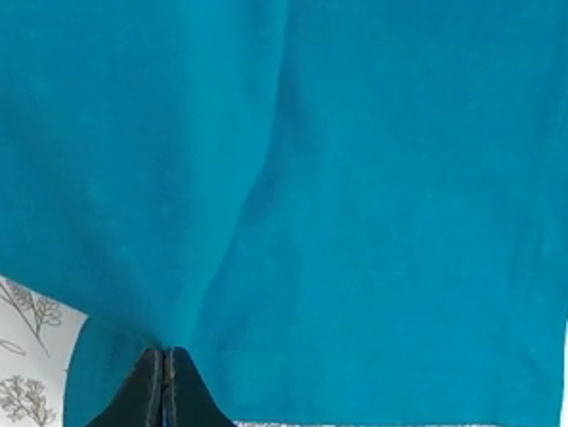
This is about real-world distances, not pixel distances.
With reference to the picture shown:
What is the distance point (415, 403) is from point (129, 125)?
146 millimetres

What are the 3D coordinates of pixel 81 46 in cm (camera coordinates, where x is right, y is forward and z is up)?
(-6.1, 22.2, 5.0)

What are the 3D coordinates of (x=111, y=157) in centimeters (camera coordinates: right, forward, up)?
(-5.4, 23.1, 1.7)

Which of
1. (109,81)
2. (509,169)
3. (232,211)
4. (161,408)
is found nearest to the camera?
(161,408)

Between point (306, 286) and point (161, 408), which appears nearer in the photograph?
point (161, 408)

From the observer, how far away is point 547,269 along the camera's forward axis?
0.280 meters

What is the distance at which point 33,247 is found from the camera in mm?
237

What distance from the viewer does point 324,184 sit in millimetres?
252

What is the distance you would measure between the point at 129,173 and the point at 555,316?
0.534ft

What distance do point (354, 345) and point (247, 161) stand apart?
7.8 cm

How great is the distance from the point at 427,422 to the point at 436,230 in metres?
0.075

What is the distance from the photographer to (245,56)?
234 millimetres

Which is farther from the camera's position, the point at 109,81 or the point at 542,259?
the point at 542,259

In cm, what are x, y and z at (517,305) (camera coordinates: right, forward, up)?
(8.2, 28.1, -3.3)

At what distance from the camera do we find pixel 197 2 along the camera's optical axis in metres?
0.225

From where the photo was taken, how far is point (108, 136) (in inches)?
9.03

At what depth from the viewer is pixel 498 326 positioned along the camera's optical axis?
28.1cm

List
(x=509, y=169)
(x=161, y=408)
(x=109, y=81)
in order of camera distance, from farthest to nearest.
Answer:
(x=509, y=169) → (x=109, y=81) → (x=161, y=408)

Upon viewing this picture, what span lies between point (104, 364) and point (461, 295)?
128 millimetres

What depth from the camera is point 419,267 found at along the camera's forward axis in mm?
268

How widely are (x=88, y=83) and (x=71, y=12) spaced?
2.1 cm

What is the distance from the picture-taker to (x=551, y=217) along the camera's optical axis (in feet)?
0.903
